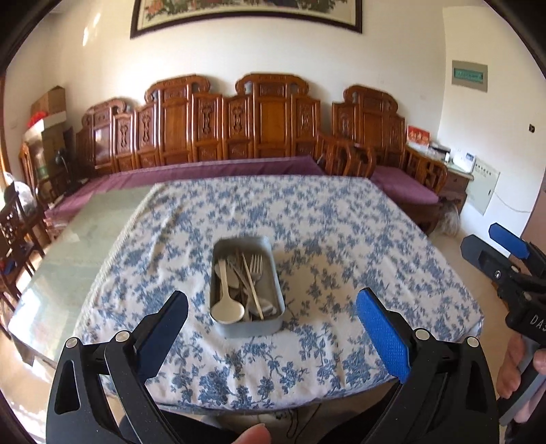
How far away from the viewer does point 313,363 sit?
0.946 feet

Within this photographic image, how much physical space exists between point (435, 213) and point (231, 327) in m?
1.488

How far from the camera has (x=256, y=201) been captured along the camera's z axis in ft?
2.276

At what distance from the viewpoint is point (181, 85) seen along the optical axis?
3.688 ft

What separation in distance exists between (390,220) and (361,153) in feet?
1.868

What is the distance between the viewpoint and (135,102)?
3.740ft

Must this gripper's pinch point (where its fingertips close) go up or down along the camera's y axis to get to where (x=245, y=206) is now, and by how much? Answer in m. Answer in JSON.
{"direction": "up", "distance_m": 0.119}

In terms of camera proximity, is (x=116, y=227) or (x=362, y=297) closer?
(x=362, y=297)

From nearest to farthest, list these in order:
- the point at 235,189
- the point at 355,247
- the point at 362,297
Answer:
the point at 362,297 < the point at 355,247 < the point at 235,189

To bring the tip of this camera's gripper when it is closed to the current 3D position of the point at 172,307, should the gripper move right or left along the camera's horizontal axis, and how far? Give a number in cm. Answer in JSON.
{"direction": "left", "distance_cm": 5.1}

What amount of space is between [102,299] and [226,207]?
0.459 metres

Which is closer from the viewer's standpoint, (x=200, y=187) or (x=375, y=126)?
(x=200, y=187)

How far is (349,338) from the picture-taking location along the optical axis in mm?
323

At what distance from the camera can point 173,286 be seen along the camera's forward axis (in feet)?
1.311

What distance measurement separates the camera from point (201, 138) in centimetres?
132.1

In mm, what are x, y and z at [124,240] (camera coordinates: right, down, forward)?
(-435, 25, 504)

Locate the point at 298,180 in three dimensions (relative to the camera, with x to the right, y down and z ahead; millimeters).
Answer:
(107, -217, 852)

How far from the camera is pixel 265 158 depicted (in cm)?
140.6

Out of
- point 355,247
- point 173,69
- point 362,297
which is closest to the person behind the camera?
point 362,297

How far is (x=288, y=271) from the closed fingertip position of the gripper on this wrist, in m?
0.329

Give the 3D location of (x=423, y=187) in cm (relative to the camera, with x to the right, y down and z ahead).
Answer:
(107.5, -32.0, 118.9)

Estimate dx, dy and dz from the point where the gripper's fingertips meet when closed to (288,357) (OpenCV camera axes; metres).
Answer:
(0.026, 0.169, 0.167)

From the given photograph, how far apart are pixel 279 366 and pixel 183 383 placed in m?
0.158

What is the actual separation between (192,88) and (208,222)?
47.67 inches

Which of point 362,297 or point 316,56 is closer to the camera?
point 362,297

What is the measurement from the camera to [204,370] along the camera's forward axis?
26.9cm

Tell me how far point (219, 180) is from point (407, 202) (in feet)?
3.424
